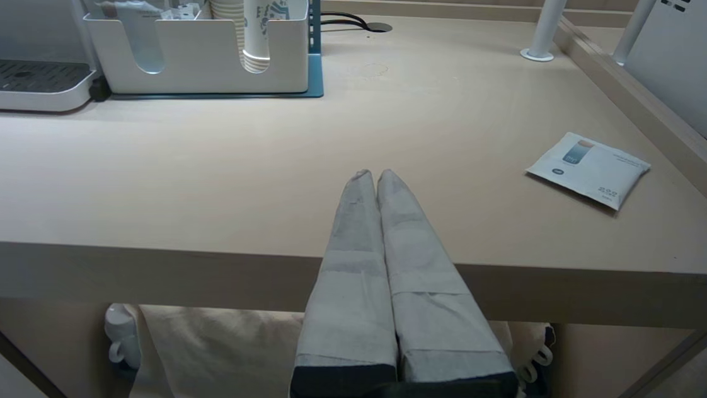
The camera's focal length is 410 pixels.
[request] What is the distance between pixel (488, 292) and the desk at (188, 177), measured point to point (cm)? Return JSON.
[reply] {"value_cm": 33.1}
[request] Looking at this photo, is pixel (158, 320) or the desk at (188, 177) farther from where the picture was taken? Return JSON.
[reply] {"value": "pixel (158, 320)"}
[request] Measure how far pixel (158, 320) and pixel (607, 166) are from each other. [cm] Return JSON.
[reply] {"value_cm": 69.0}
[request] How far away from the viewer does pixel (488, 292) sit (cm)? Return JSON.
[reply] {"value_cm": 39.4}
[request] Please report the distance between the lens and pixel (186, 154). [cm] Return JSON.
[reply] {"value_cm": 47.3}
